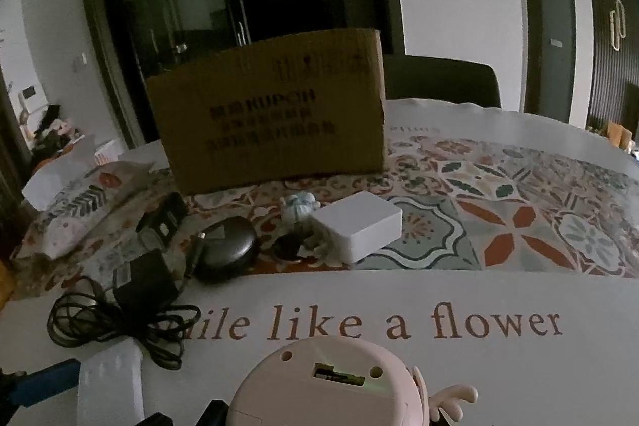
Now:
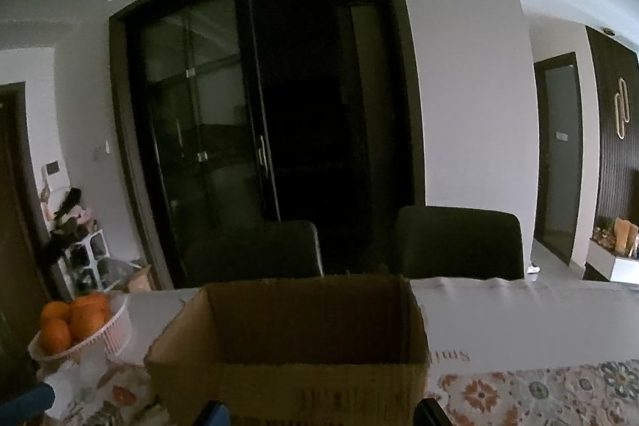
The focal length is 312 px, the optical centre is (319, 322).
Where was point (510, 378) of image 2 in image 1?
[482, 143]
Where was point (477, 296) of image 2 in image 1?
[450, 111]
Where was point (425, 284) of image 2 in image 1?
[398, 101]
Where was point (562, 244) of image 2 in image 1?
hidden
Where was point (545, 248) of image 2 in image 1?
hidden
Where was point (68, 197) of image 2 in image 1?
[47, 115]
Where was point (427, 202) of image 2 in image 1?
hidden
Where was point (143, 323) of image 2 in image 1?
hidden
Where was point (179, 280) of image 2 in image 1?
hidden
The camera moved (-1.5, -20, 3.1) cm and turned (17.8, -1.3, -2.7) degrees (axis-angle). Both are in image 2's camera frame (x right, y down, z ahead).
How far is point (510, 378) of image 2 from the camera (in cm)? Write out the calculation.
Same point in image 1: (482, 143)
Lens distortion: too large to triangulate
Estimated depth: about 36.2 cm
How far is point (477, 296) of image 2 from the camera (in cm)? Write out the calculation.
Same point in image 1: (450, 111)
Lens distortion: too large to triangulate
Estimated depth: about 54.5 cm
